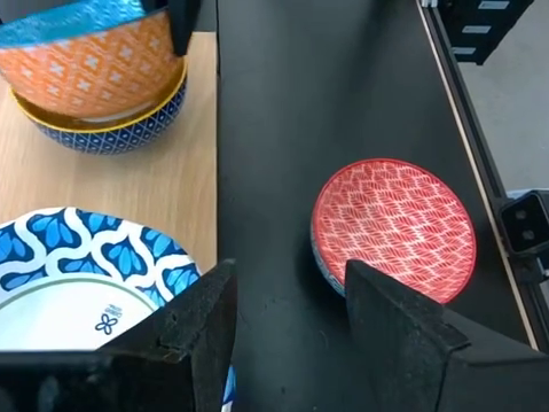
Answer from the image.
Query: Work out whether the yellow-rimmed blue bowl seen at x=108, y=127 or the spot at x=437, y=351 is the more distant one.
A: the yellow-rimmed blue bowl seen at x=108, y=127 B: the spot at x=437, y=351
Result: A
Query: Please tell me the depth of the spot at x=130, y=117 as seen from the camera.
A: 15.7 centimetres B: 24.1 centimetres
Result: B
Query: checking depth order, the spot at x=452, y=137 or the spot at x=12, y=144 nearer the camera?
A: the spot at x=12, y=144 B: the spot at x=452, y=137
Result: A
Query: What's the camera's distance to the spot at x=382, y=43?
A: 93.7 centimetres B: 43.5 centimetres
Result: B
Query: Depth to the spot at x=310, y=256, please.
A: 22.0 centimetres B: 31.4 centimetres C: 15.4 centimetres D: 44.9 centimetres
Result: B
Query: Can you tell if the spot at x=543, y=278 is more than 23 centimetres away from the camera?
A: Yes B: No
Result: A
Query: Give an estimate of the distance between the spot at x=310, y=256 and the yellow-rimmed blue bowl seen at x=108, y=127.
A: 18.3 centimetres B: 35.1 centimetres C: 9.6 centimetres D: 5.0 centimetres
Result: A
